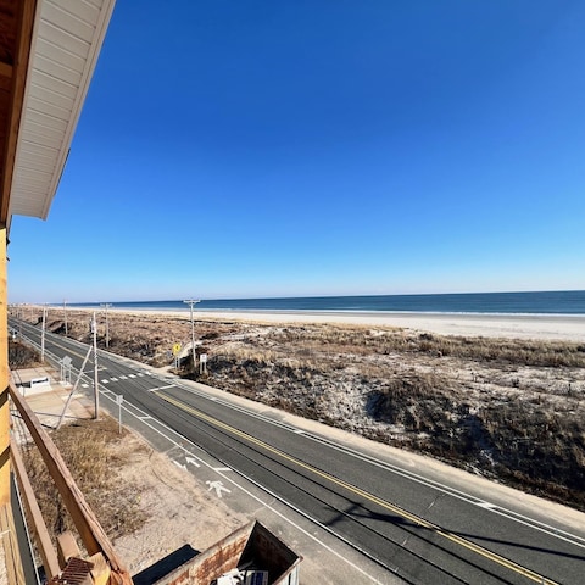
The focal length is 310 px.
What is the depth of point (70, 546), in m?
1.91
